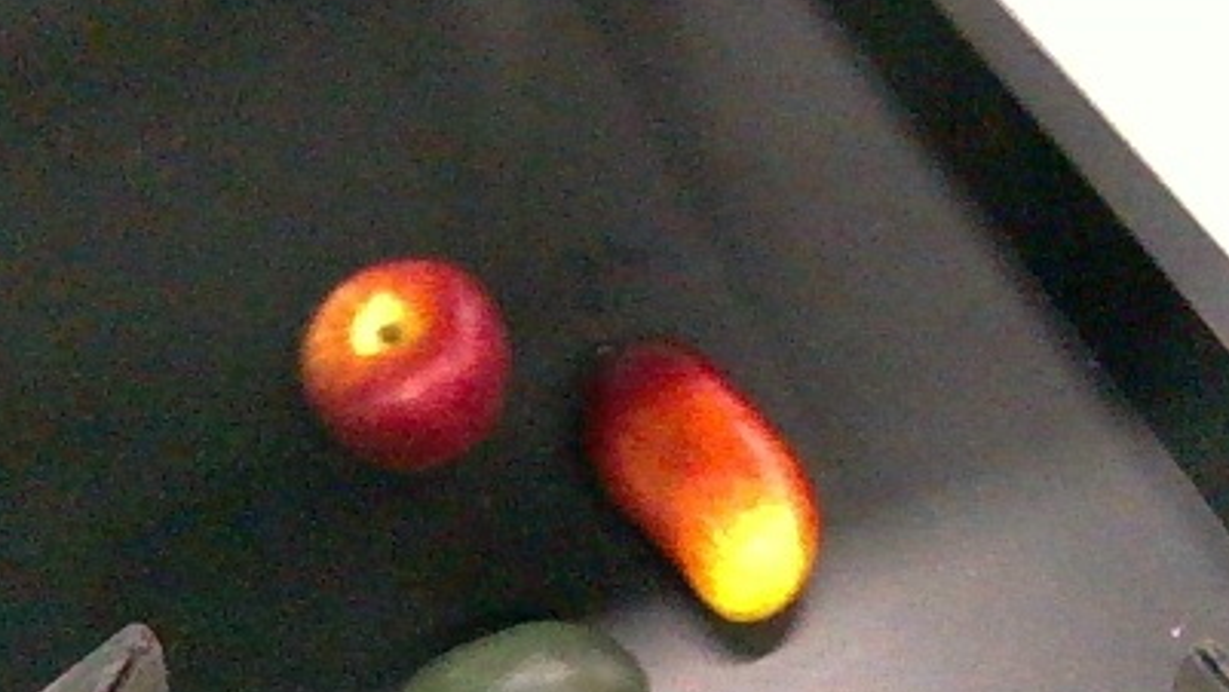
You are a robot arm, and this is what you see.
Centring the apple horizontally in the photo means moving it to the right.
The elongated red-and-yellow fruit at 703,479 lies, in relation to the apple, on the right side of it in the image.
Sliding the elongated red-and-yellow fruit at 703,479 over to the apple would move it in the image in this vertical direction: up.
